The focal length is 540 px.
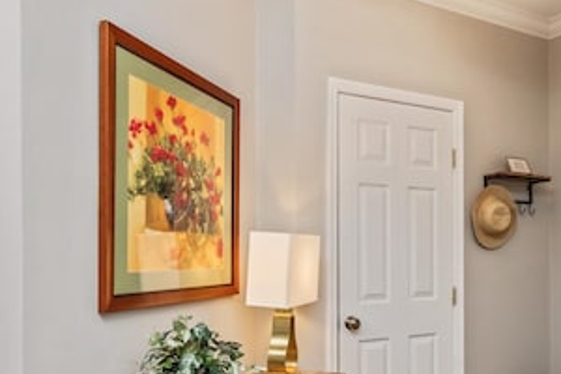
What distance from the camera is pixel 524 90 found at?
315 cm

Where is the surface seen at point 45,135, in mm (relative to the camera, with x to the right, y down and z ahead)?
(-564, -114, 1488)

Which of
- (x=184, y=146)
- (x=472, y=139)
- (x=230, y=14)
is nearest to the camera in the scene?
(x=184, y=146)

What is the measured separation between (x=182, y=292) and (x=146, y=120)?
586 mm

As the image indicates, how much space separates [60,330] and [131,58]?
82cm

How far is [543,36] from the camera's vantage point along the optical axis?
325 centimetres

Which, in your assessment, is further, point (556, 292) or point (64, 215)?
point (556, 292)

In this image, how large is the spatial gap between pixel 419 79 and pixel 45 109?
1.94 meters

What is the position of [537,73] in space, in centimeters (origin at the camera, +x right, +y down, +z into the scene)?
(159, -70, 321)

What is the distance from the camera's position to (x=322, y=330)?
8.15 ft

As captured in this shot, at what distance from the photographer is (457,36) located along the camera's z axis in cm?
299

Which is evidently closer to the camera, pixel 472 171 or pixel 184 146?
pixel 184 146

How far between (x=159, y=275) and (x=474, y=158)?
1.90 m

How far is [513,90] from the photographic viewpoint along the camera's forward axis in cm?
311

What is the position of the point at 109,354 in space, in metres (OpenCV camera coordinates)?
(-0.48, 0.49, 1.62)

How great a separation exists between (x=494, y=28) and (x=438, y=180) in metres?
1.01

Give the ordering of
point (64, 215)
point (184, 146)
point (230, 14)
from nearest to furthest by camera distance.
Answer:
point (64, 215), point (184, 146), point (230, 14)

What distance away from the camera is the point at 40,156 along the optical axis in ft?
4.81

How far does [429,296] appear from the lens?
2.70 m

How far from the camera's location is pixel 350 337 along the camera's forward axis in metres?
2.52

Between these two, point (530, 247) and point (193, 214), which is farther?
point (530, 247)

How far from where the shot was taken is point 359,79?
107 inches

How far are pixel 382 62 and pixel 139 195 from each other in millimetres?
1547
